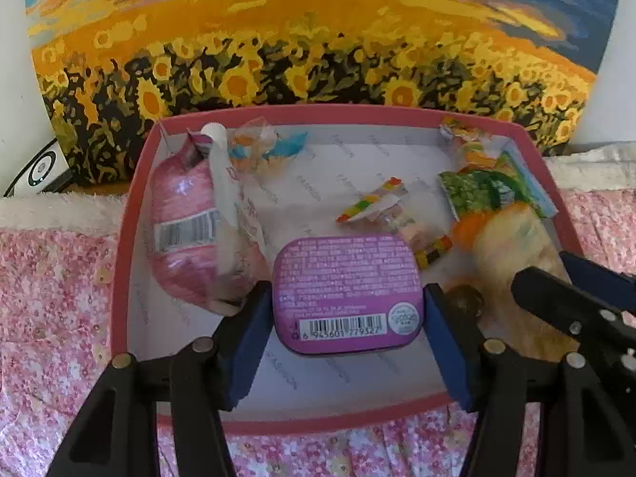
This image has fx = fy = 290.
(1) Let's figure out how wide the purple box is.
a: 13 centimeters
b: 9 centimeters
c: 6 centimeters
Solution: c: 6 centimeters
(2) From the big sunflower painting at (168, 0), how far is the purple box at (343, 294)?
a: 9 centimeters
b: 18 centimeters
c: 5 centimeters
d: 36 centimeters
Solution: b: 18 centimeters
